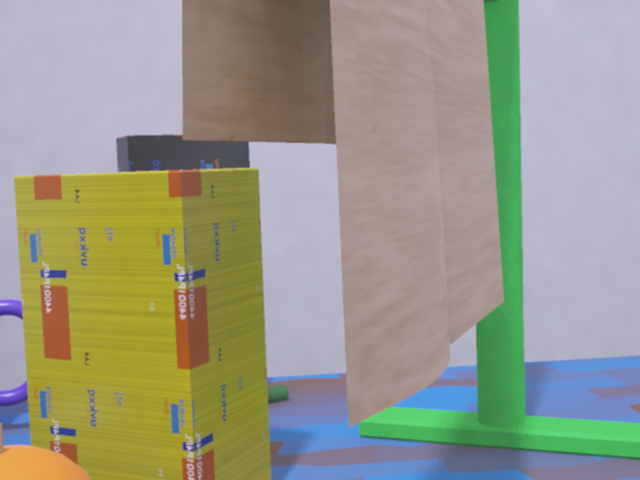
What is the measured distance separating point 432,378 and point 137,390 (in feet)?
0.59

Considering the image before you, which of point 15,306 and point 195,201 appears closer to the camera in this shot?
point 195,201

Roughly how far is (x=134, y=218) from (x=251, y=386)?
0.323 ft

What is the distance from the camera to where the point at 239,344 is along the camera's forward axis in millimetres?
395

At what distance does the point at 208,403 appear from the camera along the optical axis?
0.37 meters

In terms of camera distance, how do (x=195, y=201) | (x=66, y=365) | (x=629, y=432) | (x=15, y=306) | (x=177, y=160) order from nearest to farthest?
(x=195, y=201) < (x=66, y=365) < (x=629, y=432) < (x=15, y=306) < (x=177, y=160)

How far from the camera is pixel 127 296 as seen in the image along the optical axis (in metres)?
0.37

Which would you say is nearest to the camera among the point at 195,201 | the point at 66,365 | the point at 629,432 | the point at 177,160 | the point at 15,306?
the point at 195,201

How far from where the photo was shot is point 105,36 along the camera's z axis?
3.03 meters

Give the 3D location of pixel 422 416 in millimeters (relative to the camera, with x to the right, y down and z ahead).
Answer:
(60, 103, 509)

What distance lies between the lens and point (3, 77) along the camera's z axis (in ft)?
10.26

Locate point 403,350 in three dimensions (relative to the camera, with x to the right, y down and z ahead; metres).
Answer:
(0.020, 0.027, 0.213)

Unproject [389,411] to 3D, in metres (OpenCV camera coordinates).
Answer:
(0.041, 0.102, 0.522)

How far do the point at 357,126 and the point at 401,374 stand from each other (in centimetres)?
6.1

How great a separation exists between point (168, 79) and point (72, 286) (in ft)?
8.88

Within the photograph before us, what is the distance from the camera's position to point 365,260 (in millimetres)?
198

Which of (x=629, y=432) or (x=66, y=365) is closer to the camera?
(x=66, y=365)

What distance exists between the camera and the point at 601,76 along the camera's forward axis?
2.69 m

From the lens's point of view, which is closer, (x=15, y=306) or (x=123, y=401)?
(x=123, y=401)

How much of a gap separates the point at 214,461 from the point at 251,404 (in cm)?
3.7

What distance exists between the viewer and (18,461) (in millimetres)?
296

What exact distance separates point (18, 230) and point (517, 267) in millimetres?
258

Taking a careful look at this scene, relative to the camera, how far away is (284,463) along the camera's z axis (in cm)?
47.3
